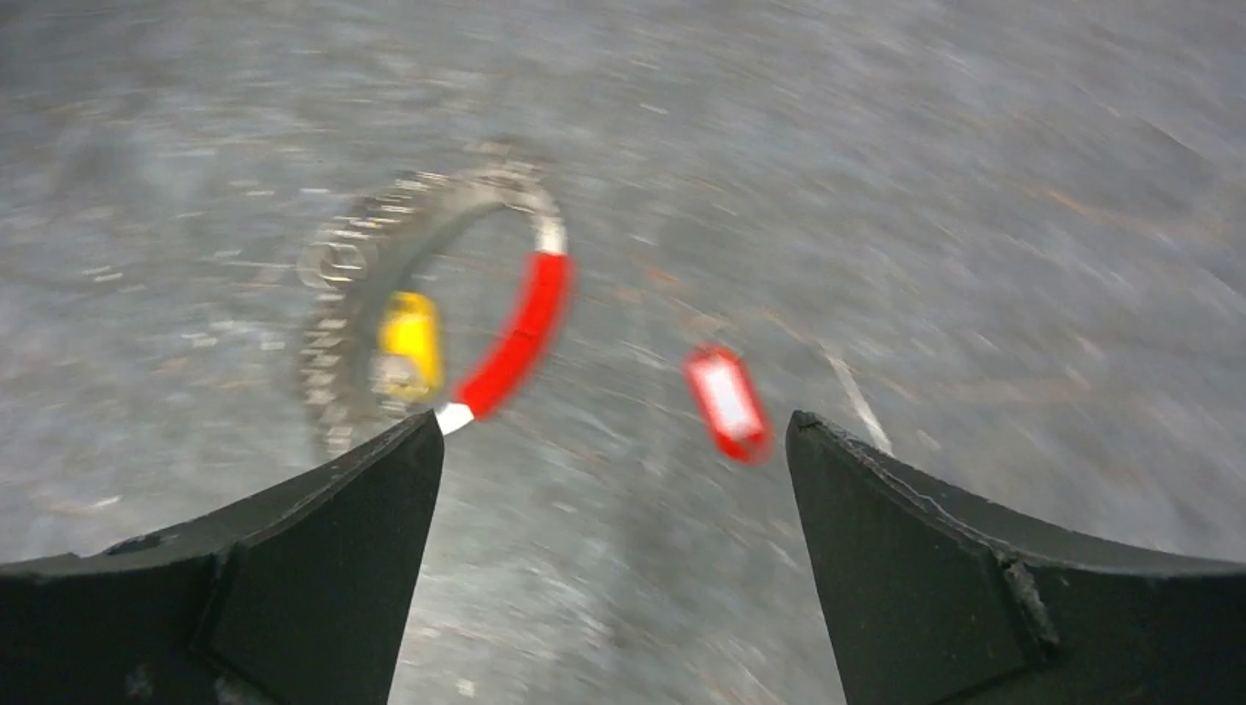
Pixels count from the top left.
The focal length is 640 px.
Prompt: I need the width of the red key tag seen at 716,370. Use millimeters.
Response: 23 mm

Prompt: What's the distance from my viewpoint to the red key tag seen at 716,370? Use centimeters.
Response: 26.2 cm

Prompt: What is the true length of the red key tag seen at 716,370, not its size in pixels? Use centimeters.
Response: 5.2 cm

